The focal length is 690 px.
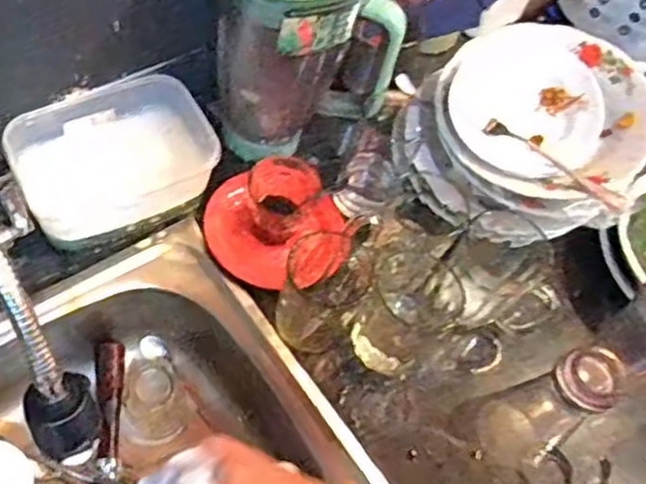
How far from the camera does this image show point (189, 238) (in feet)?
2.35

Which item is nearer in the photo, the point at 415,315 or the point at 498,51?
the point at 415,315

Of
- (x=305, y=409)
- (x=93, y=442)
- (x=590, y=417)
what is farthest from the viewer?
(x=590, y=417)

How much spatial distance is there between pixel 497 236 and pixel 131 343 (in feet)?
1.35

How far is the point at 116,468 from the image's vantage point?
26.78 inches

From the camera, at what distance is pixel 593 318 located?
0.79 metres

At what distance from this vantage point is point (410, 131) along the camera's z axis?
2.533 feet

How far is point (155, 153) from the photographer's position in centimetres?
73.0

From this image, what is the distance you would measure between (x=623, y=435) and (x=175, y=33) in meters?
0.59

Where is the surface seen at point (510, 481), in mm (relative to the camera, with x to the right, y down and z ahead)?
(165, 216, 658)

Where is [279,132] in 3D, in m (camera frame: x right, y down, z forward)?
(-0.050, -0.122, 0.766)

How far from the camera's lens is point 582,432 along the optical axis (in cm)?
72.4

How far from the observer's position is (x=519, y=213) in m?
0.73

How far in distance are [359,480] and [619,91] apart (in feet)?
1.59

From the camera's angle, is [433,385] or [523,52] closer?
[433,385]

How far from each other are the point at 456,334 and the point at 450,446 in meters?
0.11

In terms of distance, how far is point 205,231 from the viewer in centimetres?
72.3

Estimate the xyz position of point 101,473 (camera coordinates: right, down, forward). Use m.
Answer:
(-0.227, 0.237, 0.678)

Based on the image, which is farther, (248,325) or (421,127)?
(421,127)

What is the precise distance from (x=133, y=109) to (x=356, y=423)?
404 millimetres

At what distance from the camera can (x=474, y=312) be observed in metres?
0.70

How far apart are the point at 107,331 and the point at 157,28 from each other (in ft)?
1.10

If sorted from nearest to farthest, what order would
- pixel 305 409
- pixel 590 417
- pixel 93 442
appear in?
pixel 93 442
pixel 305 409
pixel 590 417
